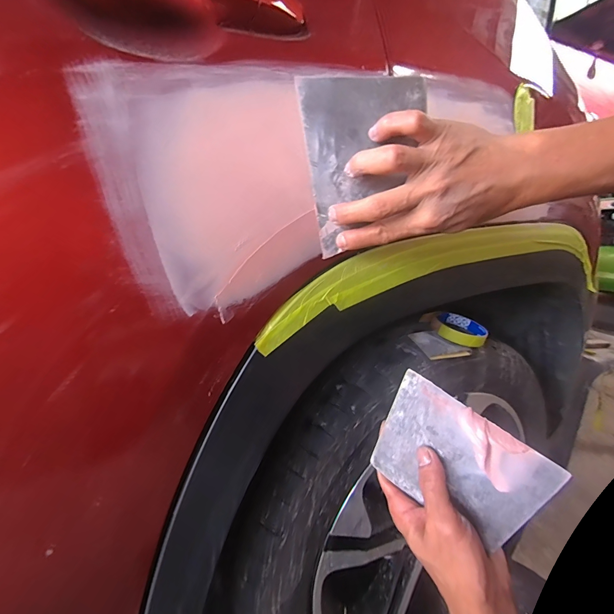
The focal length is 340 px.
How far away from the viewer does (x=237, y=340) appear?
668 millimetres

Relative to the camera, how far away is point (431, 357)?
0.47 metres

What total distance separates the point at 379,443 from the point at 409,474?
0.04m

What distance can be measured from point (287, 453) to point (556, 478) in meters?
0.29

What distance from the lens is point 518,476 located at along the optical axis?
28.1 centimetres

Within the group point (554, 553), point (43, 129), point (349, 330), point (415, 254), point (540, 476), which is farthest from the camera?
point (554, 553)

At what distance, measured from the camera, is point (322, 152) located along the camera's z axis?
0.29 meters

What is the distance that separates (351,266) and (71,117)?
0.25 m

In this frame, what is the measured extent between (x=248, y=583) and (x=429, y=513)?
11.84 inches

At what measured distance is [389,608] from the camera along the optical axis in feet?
1.90

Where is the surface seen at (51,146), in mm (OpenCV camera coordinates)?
(-166, -104, 219)

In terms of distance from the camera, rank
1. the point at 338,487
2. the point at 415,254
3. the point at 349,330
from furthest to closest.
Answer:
the point at 349,330 > the point at 338,487 > the point at 415,254

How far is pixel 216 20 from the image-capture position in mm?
281

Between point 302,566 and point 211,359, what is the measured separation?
0.36 meters

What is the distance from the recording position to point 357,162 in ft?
0.88

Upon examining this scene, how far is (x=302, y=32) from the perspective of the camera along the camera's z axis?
0.32m

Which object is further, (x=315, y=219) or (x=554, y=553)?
(x=554, y=553)

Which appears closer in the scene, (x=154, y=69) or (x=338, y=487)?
(x=154, y=69)

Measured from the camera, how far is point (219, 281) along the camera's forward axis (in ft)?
0.92

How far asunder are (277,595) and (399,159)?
517mm

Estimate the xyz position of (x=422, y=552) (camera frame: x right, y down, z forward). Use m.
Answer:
(0.091, 0.194, 0.269)

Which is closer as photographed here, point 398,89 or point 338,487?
point 398,89

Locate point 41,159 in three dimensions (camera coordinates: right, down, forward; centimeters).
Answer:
(-17.0, -9.5, 21.7)
